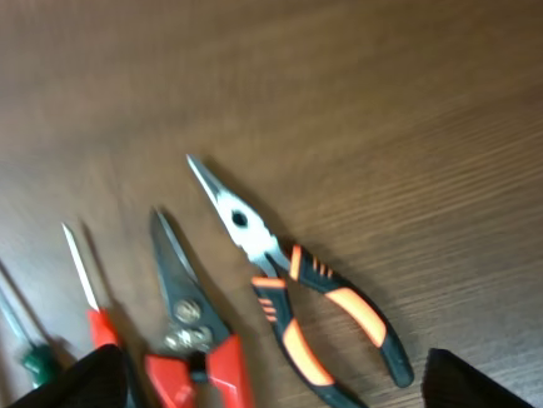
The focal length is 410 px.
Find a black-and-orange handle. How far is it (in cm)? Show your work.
Location: (309, 270)
Opposite edges: (292, 249), (412, 370)
Size in pixels = √((412 - 292)² + (370 - 249)²) = 170 px
Physical size ≈ 8.5 cm
Distance from the camera = focal length · physical size / size in pixels = 410 · 8.5 / 170 = 20.5 cm
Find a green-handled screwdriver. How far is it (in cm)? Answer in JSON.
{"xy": [40, 362], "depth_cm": 21.4}
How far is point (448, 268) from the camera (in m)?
0.221
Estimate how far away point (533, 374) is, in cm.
21.5
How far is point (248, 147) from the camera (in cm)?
23.2
